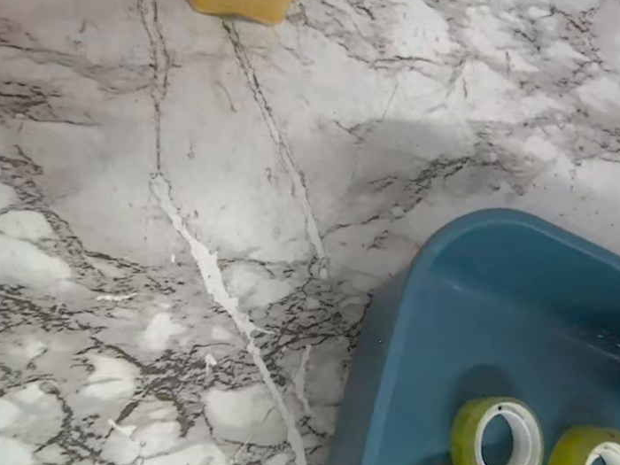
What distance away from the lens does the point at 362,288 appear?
26.5 centimetres

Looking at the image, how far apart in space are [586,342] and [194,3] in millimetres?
240

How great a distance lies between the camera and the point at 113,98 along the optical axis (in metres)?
0.244

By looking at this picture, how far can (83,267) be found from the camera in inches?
9.03

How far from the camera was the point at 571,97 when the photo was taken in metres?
0.327

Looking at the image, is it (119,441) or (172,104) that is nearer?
(119,441)

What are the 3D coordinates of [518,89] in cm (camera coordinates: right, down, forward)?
(11.4, -7.2, 31.5)

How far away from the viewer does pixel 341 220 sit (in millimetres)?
267

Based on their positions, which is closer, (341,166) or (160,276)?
(160,276)

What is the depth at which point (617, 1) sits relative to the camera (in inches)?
13.93

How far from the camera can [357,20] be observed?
0.289 metres

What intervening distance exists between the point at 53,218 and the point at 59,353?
0.046 metres

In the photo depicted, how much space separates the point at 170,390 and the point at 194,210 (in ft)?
0.219

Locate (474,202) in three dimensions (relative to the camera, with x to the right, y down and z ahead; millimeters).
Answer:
(84, -14, 292)

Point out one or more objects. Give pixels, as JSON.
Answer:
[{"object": "box", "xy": [379, 349]}]

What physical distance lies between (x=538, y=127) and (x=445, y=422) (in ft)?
0.514

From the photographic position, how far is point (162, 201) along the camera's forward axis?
243 mm

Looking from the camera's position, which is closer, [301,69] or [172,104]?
[172,104]
